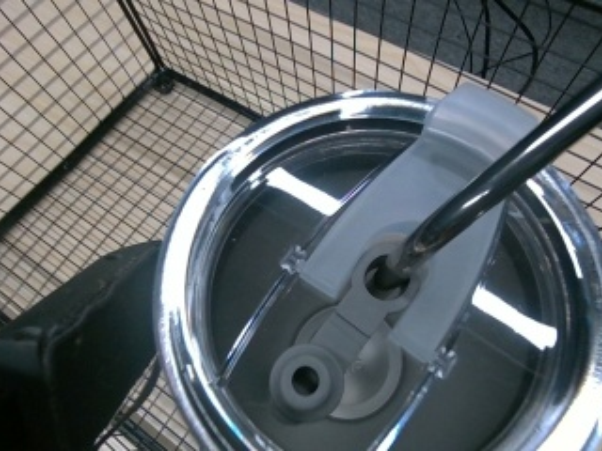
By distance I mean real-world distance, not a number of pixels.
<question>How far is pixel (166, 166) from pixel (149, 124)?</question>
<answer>1.6 in</answer>
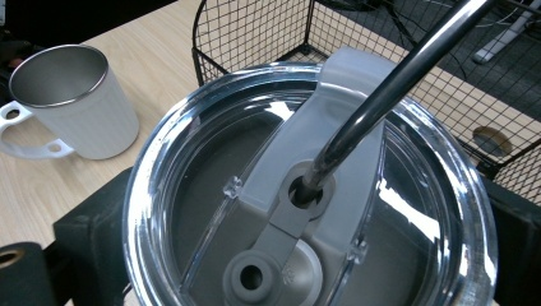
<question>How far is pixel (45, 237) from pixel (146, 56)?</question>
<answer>11.1 in</answer>
